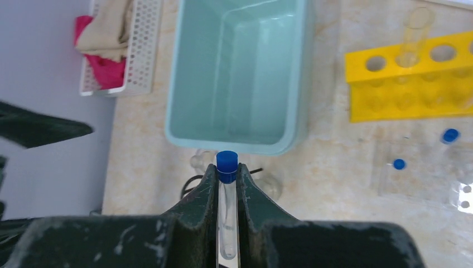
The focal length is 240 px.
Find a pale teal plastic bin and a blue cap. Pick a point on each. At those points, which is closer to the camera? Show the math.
Pale teal plastic bin: at (240, 89), depth ≈ 48.7 cm
Blue cap: at (227, 156), depth ≈ 13.5 cm
Compare the depths: 13.5 < 48.7
Answer: blue cap
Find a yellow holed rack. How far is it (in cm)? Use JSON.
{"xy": [426, 90], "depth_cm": 32.3}
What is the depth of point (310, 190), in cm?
40.1
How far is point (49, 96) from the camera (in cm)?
61.4
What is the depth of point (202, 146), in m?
0.344
